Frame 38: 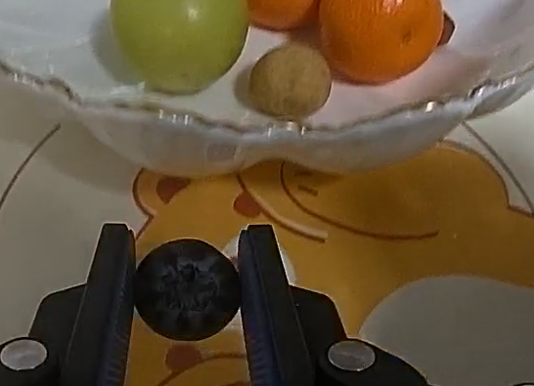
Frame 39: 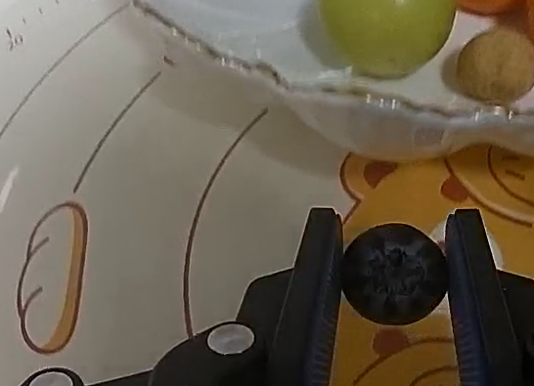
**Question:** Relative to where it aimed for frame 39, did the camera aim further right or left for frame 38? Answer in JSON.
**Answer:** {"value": "right"}

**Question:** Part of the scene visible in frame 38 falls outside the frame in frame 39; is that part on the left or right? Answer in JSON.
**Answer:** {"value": "right"}

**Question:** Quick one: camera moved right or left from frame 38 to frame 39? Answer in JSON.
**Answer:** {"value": "left"}

